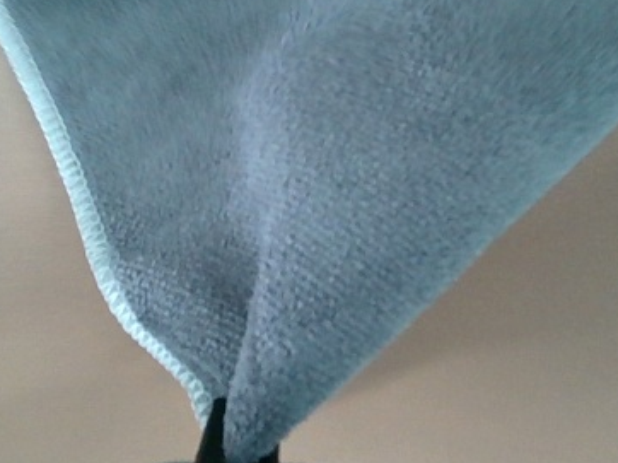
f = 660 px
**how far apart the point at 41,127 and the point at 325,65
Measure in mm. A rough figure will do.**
80

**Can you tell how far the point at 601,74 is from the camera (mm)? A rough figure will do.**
161

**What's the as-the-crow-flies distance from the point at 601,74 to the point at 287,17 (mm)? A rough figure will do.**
81

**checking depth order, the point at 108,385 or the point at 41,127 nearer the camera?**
point at 41,127

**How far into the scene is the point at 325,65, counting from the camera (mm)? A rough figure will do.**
166

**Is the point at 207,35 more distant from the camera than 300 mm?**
No.

